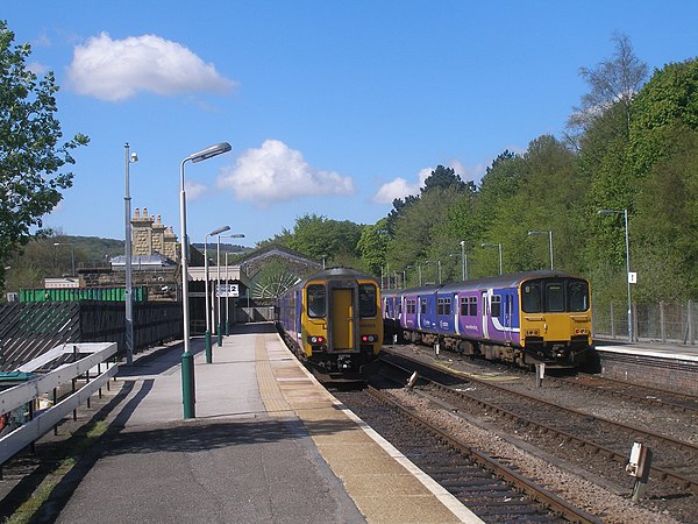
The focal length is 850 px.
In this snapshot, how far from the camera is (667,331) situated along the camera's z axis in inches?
1443

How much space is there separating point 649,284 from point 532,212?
2779cm

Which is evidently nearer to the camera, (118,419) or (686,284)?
(118,419)

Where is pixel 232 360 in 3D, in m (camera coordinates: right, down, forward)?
(-4.23, 3.56, 30.95)

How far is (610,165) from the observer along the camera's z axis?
56.8 meters

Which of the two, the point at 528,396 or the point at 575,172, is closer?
the point at 528,396

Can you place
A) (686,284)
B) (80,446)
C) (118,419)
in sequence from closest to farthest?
(80,446) → (118,419) → (686,284)

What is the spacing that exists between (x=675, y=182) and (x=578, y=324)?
2503cm

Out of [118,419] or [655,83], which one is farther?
[655,83]

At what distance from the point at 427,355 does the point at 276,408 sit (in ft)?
61.8

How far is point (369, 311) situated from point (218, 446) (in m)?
10.2

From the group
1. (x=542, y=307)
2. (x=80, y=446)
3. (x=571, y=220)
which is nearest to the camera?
(x=80, y=446)

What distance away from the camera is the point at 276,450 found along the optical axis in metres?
11.2

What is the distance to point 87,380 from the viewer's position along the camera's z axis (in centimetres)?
1691

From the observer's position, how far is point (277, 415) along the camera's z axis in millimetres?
15102

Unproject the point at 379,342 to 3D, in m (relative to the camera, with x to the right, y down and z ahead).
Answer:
(0.78, 2.04, 21.59)

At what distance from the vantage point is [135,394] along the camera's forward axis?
19.7 meters

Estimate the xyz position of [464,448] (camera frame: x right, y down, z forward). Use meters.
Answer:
(1.67, 2.69, 12.30)

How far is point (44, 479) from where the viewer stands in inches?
391

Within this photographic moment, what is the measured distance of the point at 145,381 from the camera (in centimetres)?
2281

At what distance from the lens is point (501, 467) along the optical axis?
10.7 metres

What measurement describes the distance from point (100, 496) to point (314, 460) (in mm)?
2650

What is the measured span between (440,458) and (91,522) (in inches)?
222
